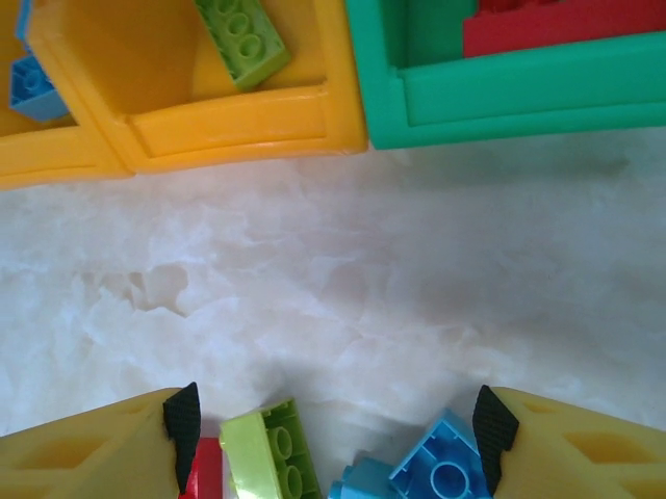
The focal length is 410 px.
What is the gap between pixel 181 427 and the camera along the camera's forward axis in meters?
0.085

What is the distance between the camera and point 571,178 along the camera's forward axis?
165 millimetres

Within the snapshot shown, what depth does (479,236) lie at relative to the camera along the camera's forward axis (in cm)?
17.3

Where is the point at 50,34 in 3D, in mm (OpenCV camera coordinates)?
(-111, -86, 159)

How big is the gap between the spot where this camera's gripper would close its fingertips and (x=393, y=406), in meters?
0.089

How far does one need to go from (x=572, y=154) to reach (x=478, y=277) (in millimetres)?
63

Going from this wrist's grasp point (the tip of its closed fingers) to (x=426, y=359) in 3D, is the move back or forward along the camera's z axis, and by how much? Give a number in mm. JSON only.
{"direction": "forward", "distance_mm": 79}

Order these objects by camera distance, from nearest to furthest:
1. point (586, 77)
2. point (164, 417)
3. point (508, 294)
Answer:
point (164, 417), point (586, 77), point (508, 294)

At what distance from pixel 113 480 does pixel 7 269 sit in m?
0.269

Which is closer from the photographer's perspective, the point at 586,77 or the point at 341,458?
the point at 586,77

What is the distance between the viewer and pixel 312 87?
0.157 meters

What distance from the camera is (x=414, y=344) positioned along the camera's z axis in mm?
175

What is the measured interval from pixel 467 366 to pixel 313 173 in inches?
4.45

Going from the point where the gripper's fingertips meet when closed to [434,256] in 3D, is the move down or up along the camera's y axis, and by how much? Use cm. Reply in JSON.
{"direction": "up", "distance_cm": 3.4}

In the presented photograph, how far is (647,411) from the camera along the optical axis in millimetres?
145

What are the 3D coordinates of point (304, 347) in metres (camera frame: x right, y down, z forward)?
(-0.013, 0.044, 0.190)

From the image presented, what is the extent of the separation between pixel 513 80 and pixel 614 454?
0.115 m

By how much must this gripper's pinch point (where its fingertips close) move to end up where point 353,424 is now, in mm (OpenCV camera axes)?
(8, 39, 84)

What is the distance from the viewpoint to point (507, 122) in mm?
143

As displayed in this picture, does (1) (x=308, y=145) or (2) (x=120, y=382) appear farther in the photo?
(2) (x=120, y=382)

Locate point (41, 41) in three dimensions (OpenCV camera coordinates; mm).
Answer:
(-116, -84, 160)

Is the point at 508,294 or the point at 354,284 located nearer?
the point at 508,294

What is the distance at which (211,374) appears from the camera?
203 mm

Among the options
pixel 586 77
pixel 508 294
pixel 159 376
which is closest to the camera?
pixel 586 77

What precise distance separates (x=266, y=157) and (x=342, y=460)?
136 mm

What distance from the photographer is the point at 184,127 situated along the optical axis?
178mm

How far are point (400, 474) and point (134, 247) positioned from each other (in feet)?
0.594
